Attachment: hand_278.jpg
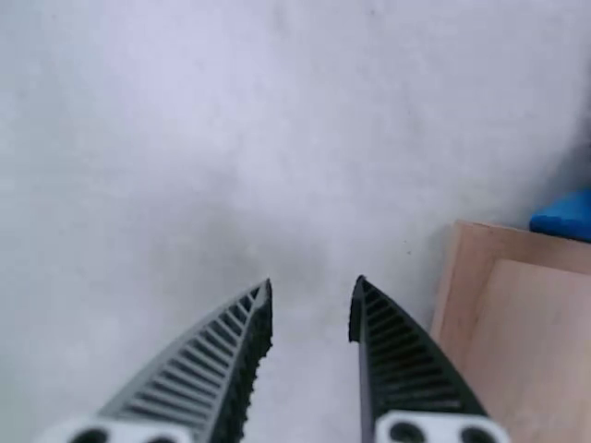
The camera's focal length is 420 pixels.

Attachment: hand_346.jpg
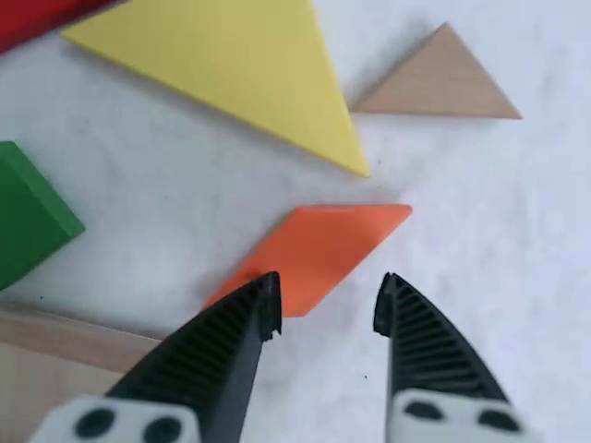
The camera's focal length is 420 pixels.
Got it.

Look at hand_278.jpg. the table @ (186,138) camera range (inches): 5.4
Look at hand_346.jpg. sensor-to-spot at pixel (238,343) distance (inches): 3.8
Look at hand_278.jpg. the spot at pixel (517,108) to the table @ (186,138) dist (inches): 4.2
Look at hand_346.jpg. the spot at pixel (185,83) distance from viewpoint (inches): 4.6
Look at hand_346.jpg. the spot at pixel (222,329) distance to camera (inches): 4.0
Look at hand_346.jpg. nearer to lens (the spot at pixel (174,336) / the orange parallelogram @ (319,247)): spot at pixel (174,336)
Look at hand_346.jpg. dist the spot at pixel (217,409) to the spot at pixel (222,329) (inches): 0.9
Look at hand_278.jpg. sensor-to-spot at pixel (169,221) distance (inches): 5.5
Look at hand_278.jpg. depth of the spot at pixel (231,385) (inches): 3.3
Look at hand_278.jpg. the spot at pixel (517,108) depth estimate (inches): 5.2
